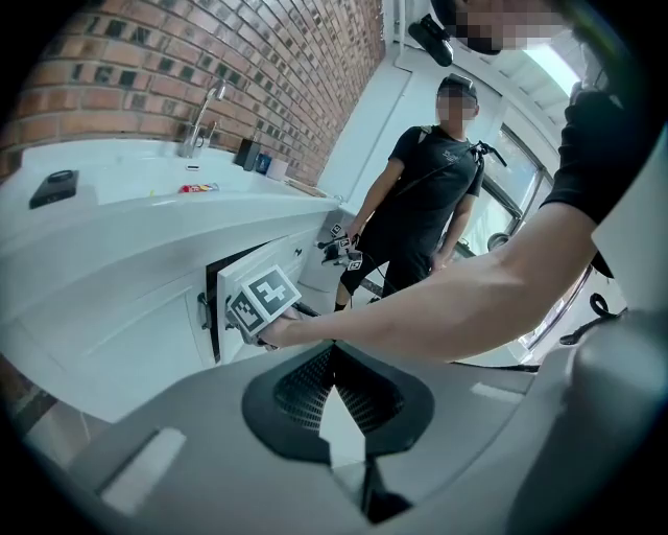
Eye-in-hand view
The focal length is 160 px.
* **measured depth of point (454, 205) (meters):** 0.656
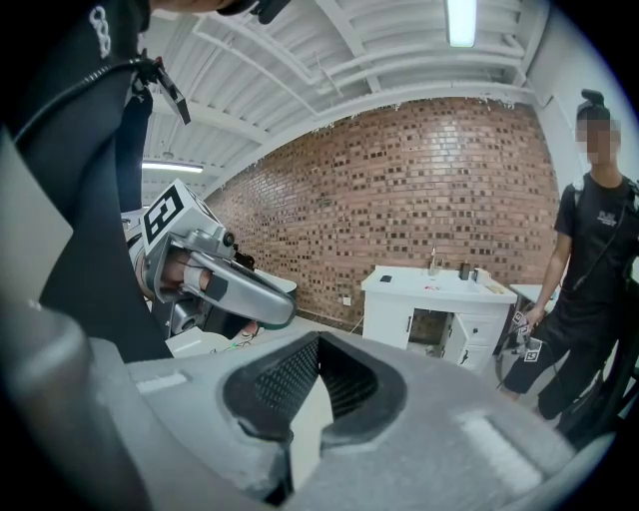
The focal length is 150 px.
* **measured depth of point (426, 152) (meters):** 1.004
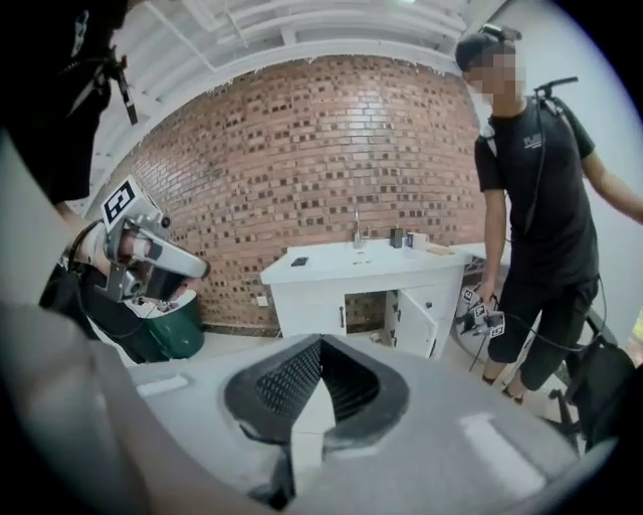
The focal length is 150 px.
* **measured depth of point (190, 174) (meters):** 0.984
